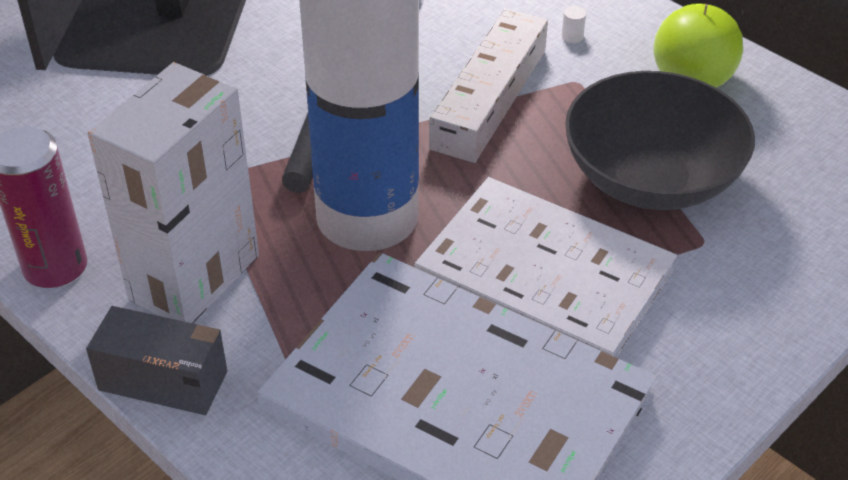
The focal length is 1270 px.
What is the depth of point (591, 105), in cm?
113.7
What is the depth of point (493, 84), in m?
1.156
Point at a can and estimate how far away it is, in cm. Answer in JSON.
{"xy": [39, 209], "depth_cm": 96.6}
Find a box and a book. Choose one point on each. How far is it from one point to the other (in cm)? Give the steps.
Box: pixel (487, 85), depth ~ 115.5 cm
Book: pixel (549, 265), depth ~ 102.8 cm
Difference in the image plane ~ 16.7 cm
Depth difference = 115.5 - 102.8 = 12.7 cm
Distance = sqrt(difference in the image plane**2 + depth difference**2) = sqrt(16.7**2 + 12.7**2) = 21.0 cm
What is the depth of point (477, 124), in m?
1.117
